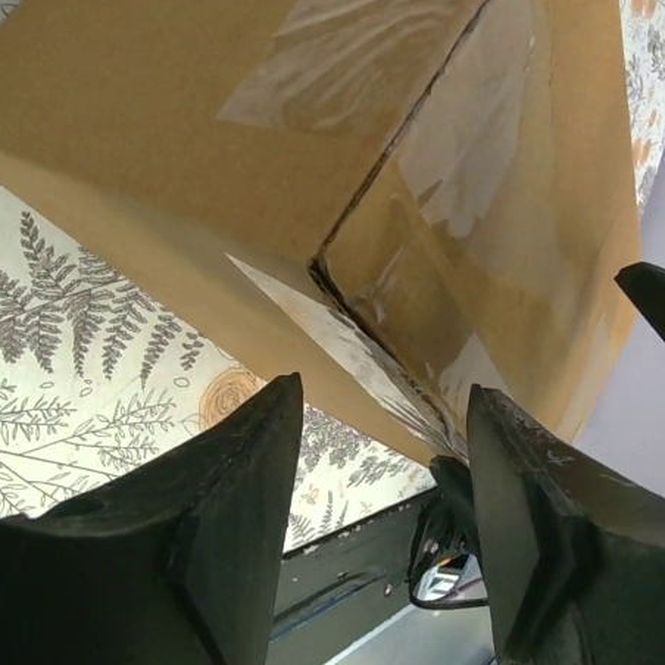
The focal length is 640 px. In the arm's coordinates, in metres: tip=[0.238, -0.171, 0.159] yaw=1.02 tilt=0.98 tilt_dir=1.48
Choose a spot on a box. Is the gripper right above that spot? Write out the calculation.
Box: at (319, 136)
Where the gripper would land: (377, 394)
Offset right in the picture ≈ -0.014 m
Offset up in the picture ≈ 0.063 m
Picture right, in the arm's axes = (cos(yaw), sin(yaw)) = (cos(1.02), sin(1.02)) = (0.523, 0.852)
Picture up, in the arm's axes = (-sin(yaw), cos(yaw)) = (-0.852, 0.523)
Move = offset right * picture right + offset up * picture up = -0.014 * (0.523, 0.852) + 0.063 * (-0.852, 0.523) = (-0.061, 0.021) m
Target = tip + move = (0.238, -0.171) + (-0.061, 0.021) = (0.177, -0.150) m
Length of the move = sqrt((-0.061)^2 + 0.021^2) = 0.065 m
Lined up (within 0.02 m)? 0.065 >= 0.02, so no
